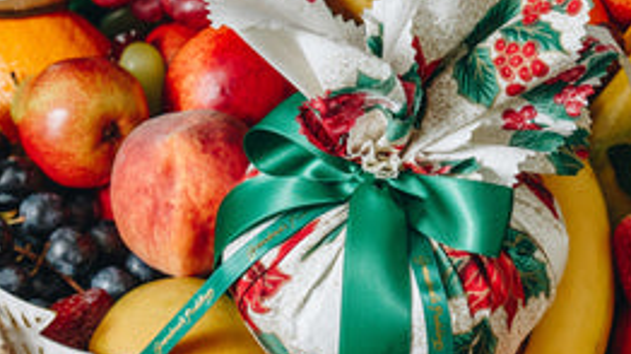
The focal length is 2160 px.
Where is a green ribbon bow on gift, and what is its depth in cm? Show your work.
Pixel: (372, 258)
Edge pixels: (227, 196), (449, 311)
Apparent size = √((449 - 227)² + (311 - 196)²) = 250 px
Actual size ≈ 9.8 cm
Depth = focal length × actual size / apparent size = 2160 × 9.8 / 250 = 84.7 cm
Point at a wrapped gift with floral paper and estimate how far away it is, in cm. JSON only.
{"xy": [415, 145], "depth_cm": 84.7}
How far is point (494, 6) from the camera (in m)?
0.847
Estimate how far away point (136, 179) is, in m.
0.928
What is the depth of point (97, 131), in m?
0.976
